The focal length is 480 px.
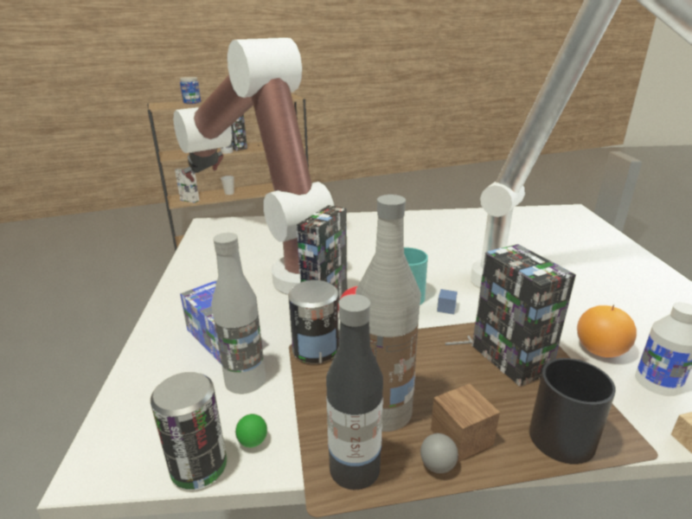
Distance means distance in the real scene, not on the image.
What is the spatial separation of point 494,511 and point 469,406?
112.0 centimetres

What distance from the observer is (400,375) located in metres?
0.571

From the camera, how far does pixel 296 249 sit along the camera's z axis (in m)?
0.885

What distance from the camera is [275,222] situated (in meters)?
0.866

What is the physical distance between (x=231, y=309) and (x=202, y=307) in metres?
0.149

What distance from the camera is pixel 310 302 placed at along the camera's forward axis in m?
0.680

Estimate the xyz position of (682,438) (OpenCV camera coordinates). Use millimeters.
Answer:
(415, 221, 587)

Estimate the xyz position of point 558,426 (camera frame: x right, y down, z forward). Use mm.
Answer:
(245, 193, 549)

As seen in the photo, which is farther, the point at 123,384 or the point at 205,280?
the point at 205,280

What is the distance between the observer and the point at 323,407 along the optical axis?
25.51 inches

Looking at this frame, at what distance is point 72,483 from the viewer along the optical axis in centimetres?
54.9

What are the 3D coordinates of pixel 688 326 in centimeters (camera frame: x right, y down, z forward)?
(45.0, 8.8, 62.5)

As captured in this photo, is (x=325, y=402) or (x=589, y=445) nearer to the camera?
(x=589, y=445)

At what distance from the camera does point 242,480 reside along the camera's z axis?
55.0 centimetres

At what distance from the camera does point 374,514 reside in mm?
1463

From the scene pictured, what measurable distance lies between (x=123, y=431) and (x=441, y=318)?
0.519 metres

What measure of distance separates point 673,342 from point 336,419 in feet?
1.528

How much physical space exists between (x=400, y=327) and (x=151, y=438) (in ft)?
1.151

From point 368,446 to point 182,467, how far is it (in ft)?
0.672

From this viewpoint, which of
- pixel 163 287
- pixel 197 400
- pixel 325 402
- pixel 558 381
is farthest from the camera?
pixel 163 287

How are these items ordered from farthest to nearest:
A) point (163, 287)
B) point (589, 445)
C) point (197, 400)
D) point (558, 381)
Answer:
point (163, 287), point (558, 381), point (589, 445), point (197, 400)

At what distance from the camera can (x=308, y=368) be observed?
720 millimetres
